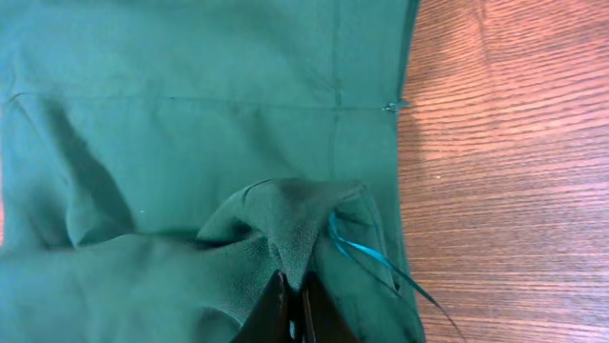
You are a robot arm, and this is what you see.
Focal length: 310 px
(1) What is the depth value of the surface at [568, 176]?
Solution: 15.9 cm
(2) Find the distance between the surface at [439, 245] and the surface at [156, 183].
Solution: 21.5 cm
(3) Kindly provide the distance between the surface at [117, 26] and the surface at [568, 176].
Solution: 34.1 cm
